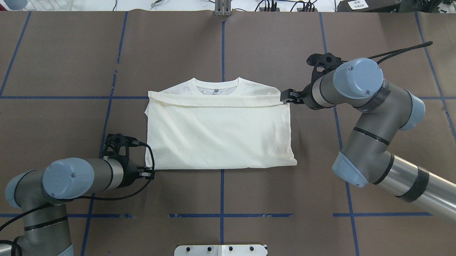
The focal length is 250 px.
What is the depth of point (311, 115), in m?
0.883
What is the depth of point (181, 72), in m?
0.935
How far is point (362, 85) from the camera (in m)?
0.457
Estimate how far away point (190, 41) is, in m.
0.984
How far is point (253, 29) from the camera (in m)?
1.015
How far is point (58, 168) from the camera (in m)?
0.463
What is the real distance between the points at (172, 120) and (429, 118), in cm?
90.6
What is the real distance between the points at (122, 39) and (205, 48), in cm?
33.0
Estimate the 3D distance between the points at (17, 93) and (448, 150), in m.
1.511
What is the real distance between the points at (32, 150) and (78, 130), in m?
0.152
